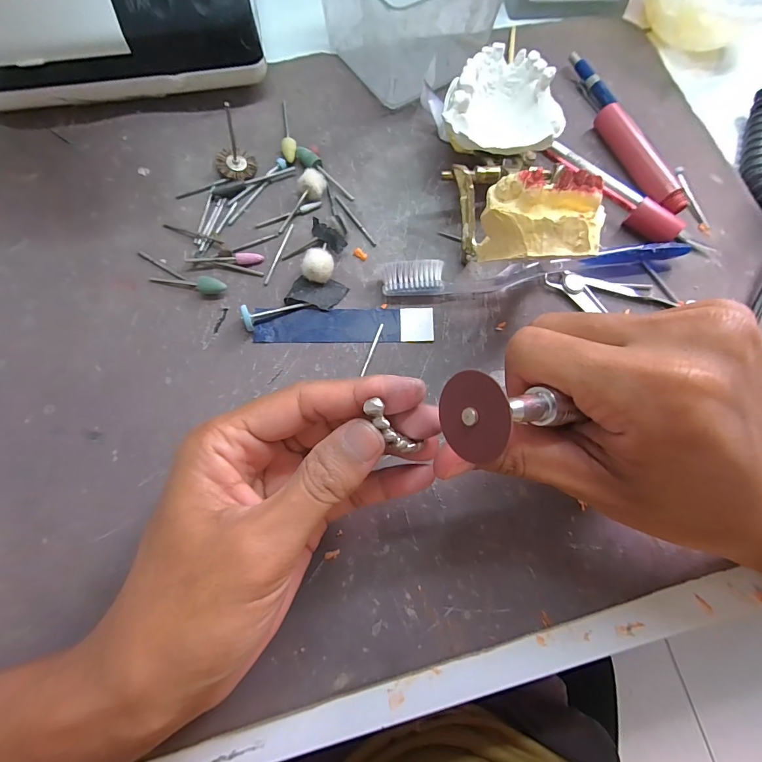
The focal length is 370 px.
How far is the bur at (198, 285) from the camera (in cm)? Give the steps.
Edges: (149, 278), (226, 289)
True size across the line of sight ≈ 4.6 cm
Size in the image = sqrt((226 - 149)^2 + (289 - 278)^2) = 78 px
Depth = focal length * true size / size in the image = 370 * 4.6 / 78 = 21.8 cm
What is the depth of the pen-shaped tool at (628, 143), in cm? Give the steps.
Edges: (569, 57), (682, 210)
True size across the line of sight ≈ 13.1 cm
Size in the image = sqrt((682 - 569)^2 + (210 - 57)^2) = 190 px
Depth = focal length * true size / size in the image = 370 * 13.1 / 190 = 25.5 cm
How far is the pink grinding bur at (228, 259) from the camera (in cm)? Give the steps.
Edges: (185, 259), (264, 259)
True size across the line of sight ≈ 4.7 cm
Size in the image = 264 - 185 = 79 px
Depth = focal length * true size / size in the image = 370 * 4.7 / 79 = 22.0 cm
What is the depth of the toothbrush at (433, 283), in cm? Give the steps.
Edges: (380, 275), (687, 254)
True size across the line of sight ≈ 18.5 cm
Size in the image = sqrt((687 - 380)^2 + (275 - 254)^2) = 308 px
Depth = focal length * true size / size in the image = 370 * 18.5 / 308 = 22.2 cm
